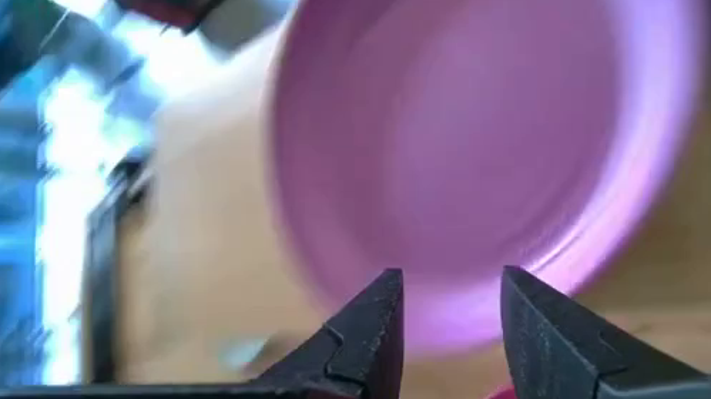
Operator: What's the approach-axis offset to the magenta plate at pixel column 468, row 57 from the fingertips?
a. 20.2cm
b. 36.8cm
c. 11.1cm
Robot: c
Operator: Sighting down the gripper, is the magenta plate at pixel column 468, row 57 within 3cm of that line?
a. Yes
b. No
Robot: b
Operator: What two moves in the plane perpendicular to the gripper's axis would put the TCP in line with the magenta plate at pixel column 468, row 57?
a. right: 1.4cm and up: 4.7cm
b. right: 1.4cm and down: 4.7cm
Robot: a
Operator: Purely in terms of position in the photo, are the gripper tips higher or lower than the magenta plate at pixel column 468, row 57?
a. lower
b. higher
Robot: a
